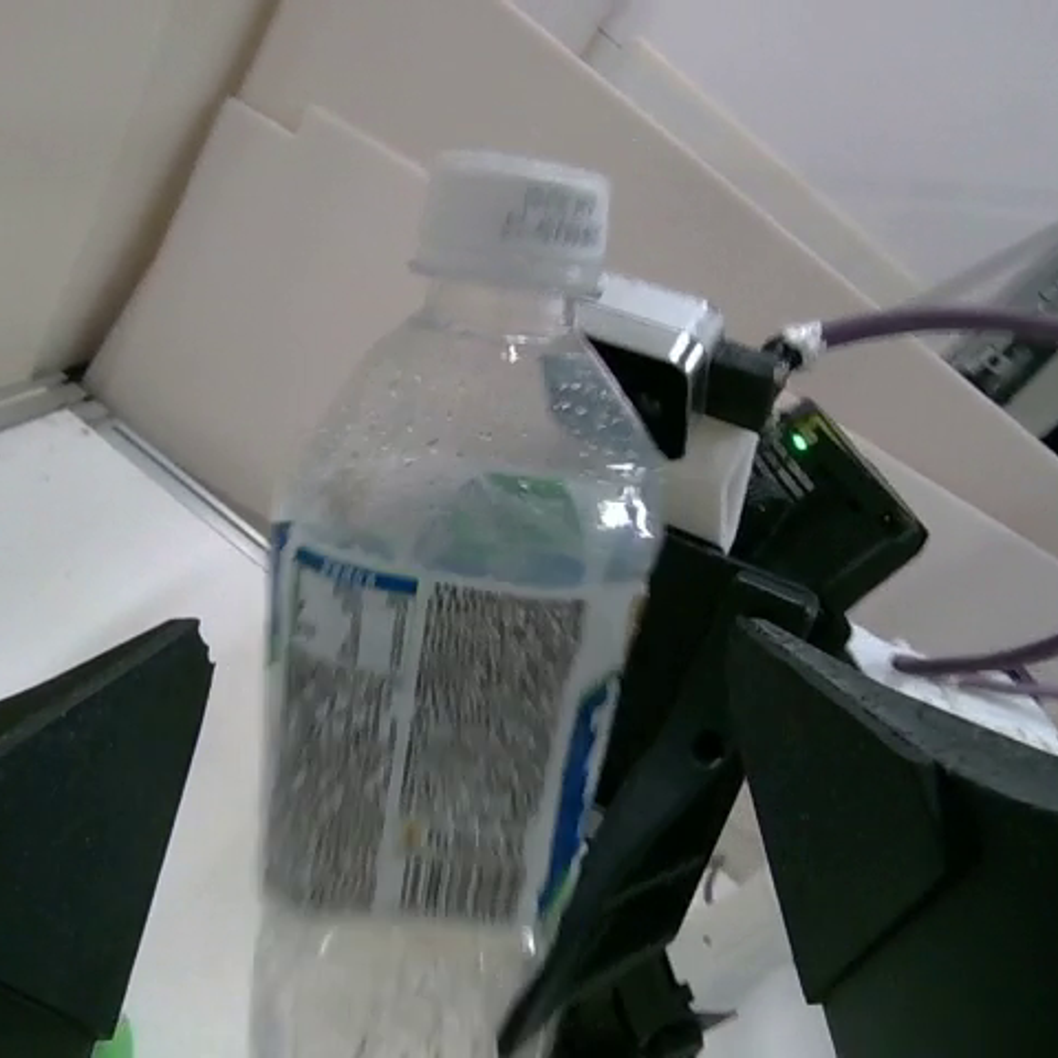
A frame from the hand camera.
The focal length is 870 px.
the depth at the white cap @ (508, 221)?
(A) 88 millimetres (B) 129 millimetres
B
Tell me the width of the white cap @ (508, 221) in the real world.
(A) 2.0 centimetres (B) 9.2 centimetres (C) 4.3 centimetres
A
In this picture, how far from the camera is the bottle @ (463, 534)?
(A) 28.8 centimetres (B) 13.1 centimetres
B
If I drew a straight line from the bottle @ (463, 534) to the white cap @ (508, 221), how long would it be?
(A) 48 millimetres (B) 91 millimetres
A
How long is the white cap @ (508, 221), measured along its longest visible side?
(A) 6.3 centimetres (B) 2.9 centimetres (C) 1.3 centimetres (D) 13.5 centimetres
B
